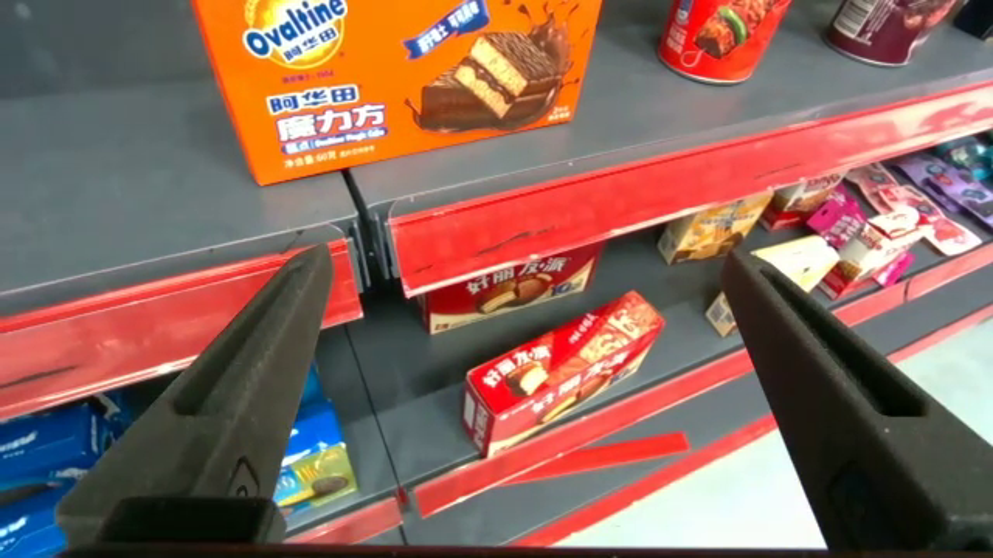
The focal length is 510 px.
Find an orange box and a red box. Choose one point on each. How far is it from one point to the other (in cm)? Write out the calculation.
Orange box: at (363, 82), depth ≈ 22.5 cm
Red box: at (529, 386), depth ≈ 52.9 cm
Offset in the image plane ≈ 22.2 cm
Depth offset = 52.9 − 22.5 = 30.4 cm
Total distance = √(offset in the image plane² + depth offset²) = √(22.2² + 30.4²) = 37.6 cm
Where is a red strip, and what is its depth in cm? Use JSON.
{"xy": [377, 518], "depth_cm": 58.2}
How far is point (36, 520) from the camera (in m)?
0.393
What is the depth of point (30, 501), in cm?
40.4
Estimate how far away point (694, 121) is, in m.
0.307
